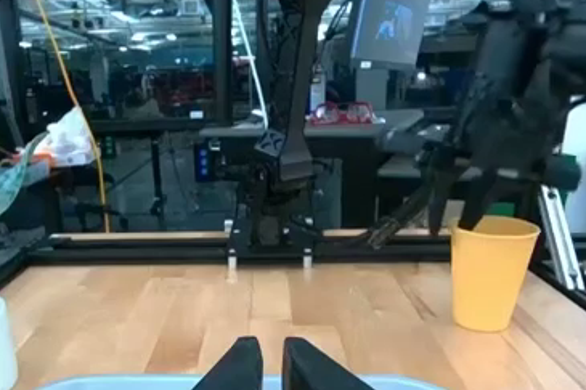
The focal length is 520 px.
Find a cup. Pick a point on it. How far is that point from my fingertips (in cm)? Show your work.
Where the fingertips would meet: pixel (271, 361), depth ≈ 11.0 cm
Cup: pixel (492, 249), depth ≈ 50.5 cm
Ahead = object depth − fingertip depth = 50.5 − 11.0 = 39.5 cm
Right of the fingertips ≈ 25.2 cm
Down from the fingertips ≈ -3.9 cm
Distance = √(ahead² + right² + down²) = √(39.5² + 25.2² + (-3.9)²) = 47.0 cm
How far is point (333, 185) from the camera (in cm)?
117.3
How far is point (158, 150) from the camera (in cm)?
360.3
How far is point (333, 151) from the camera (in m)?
1.15
